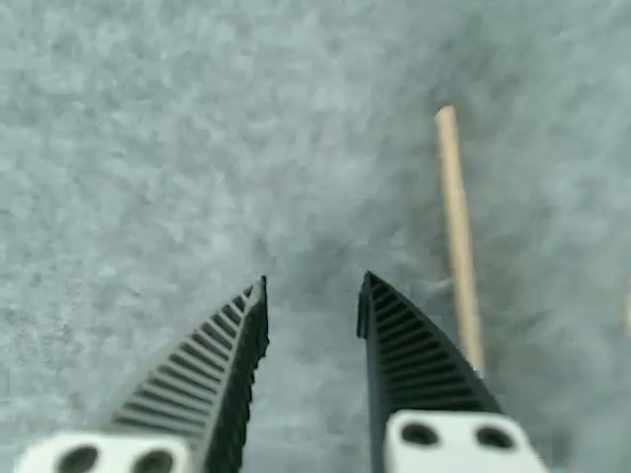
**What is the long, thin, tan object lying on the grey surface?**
A thin stick, probably wooden

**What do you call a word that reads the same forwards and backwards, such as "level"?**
A word that reads the same in both directions is called a palindrome.

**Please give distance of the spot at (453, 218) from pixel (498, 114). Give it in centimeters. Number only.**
4.3

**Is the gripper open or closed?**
The gripper is open, with a gap between its two fingertips.

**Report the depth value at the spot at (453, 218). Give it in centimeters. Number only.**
17.1

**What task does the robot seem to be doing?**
Possibly picking up a thin stick

